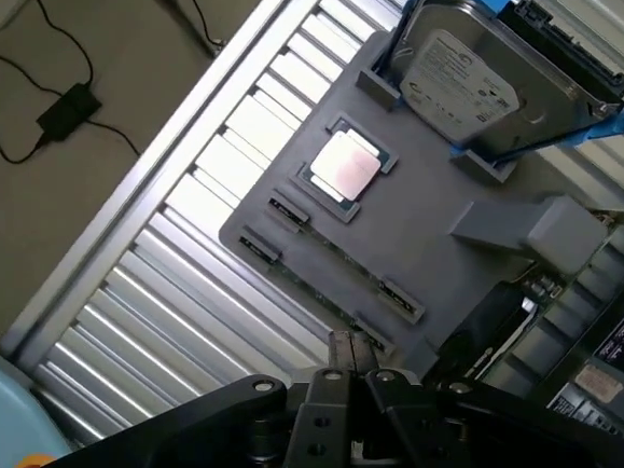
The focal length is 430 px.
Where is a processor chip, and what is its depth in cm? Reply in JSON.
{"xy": [345, 165], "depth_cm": 31.6}
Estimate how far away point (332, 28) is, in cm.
33.5
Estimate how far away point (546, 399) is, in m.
0.324
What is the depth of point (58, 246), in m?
1.206
